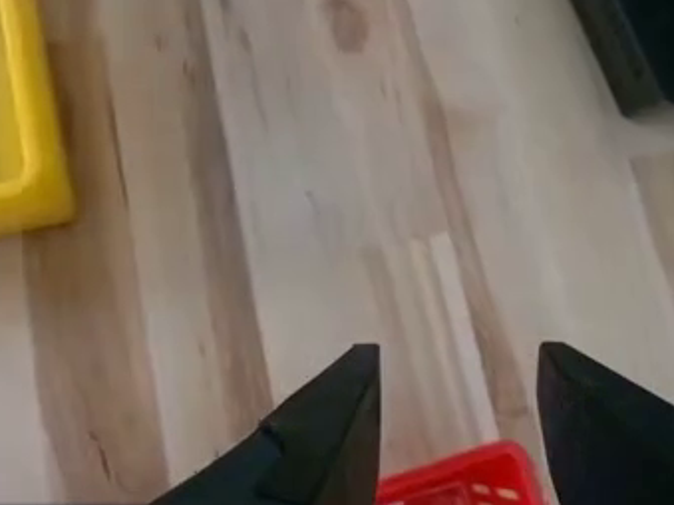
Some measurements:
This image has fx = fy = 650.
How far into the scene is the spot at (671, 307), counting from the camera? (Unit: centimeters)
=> It's 27.9 centimeters away.
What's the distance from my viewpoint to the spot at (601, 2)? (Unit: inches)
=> The depth is 11.0 inches.
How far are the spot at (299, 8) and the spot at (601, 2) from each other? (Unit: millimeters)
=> Best guess: 139 millimeters.
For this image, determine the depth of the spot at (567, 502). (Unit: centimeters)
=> Close to 8.8 centimeters.
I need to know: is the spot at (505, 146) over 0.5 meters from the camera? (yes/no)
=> no
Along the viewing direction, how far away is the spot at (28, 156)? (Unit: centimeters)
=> I'd say 21.2 centimeters.
